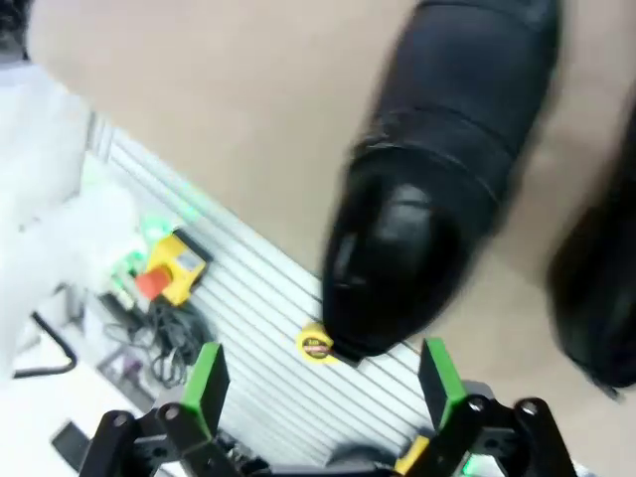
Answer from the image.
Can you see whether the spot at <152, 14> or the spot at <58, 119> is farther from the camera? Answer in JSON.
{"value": "spot at <58, 119>"}
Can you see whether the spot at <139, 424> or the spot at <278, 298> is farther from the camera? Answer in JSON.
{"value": "spot at <278, 298>"}
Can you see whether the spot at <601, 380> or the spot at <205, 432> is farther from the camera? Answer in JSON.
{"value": "spot at <601, 380>"}
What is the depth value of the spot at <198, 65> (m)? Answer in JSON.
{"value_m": 0.254}
